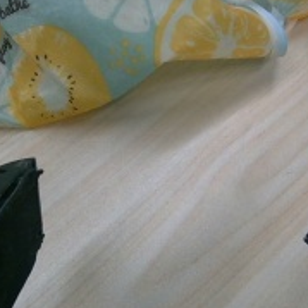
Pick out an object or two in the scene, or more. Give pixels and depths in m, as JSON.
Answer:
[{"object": "bag", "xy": [25, 22], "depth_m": 0.134}]

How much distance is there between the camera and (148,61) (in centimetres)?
13.7

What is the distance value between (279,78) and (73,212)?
0.10 m

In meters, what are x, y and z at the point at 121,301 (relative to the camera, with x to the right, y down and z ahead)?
(-0.010, 0.047, 0.119)

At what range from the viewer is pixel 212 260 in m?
0.12

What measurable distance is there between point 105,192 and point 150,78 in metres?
0.06

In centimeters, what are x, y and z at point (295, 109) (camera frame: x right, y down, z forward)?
(5.9, -1.9, 15.6)

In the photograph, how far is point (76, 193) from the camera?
137 millimetres

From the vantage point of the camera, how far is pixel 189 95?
6.25 inches

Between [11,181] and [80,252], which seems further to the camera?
[80,252]

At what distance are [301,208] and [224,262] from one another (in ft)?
0.12

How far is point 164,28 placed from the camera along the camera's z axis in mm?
133

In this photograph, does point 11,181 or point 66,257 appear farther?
point 66,257

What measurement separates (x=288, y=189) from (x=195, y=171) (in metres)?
0.04

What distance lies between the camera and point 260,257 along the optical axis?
0.13 meters

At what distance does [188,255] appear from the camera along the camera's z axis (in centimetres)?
12.6

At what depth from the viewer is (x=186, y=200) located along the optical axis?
0.14 m

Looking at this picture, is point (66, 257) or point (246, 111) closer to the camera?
point (66, 257)
